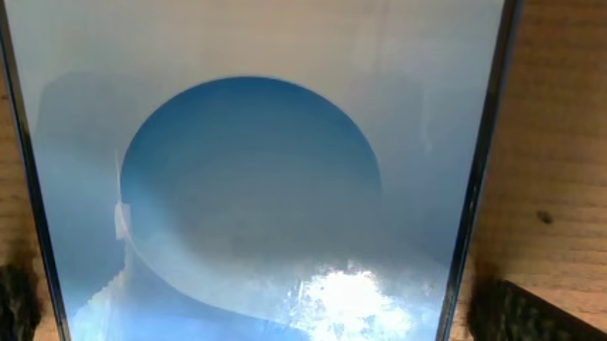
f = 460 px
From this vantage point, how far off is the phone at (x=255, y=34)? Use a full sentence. From the look of it, the phone is 6.6 cm from the camera.
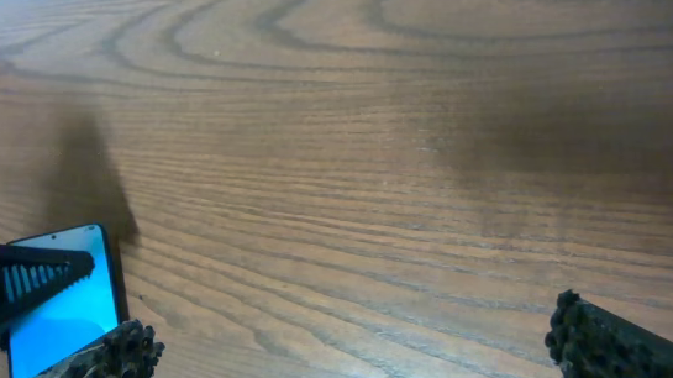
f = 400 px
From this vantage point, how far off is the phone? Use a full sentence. From the look of it, the phone is 31.2 cm from the camera.
